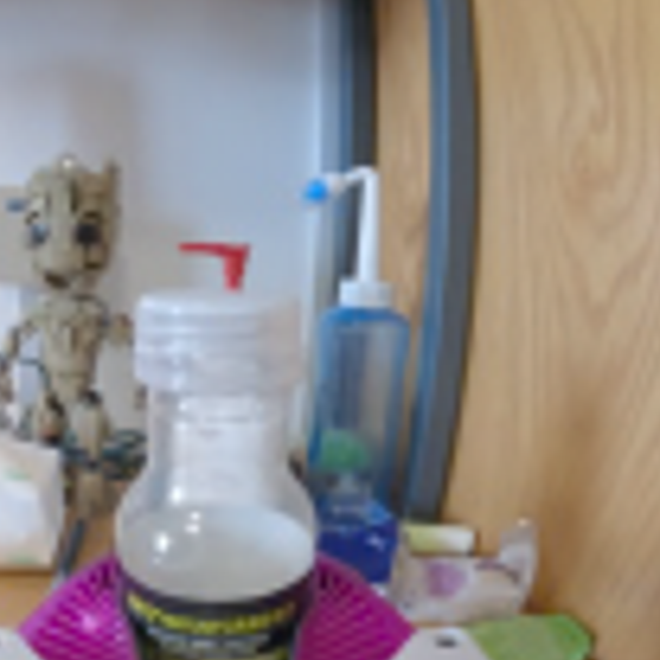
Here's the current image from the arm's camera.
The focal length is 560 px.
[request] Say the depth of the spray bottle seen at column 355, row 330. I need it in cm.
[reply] 40.1
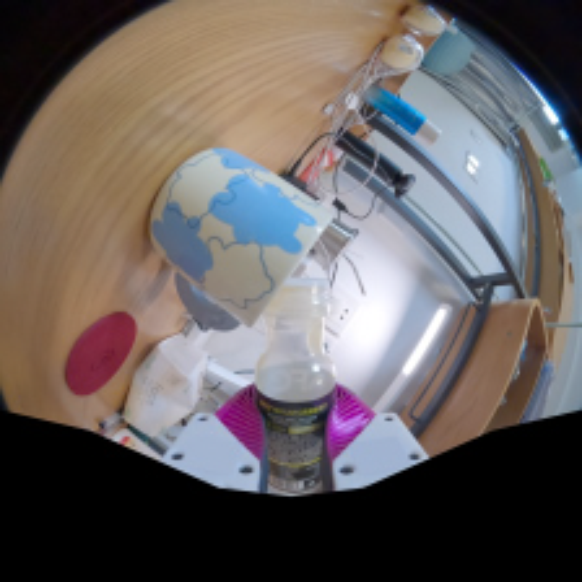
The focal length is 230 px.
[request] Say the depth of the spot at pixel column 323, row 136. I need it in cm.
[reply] 23.3
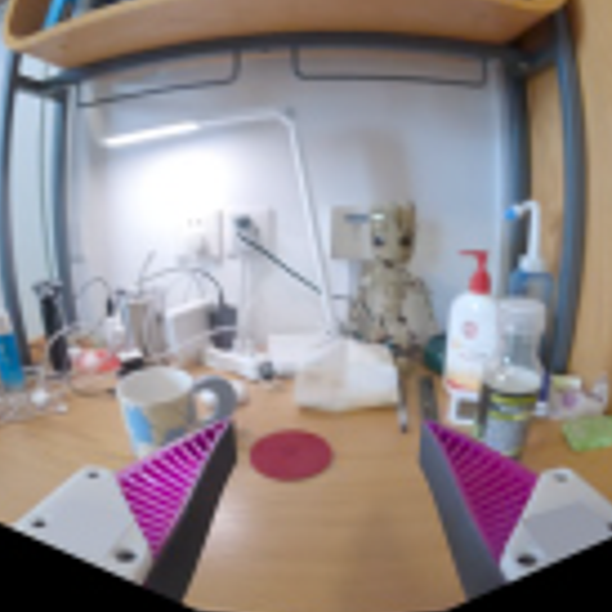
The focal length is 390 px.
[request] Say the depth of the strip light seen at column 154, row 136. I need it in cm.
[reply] 62.4
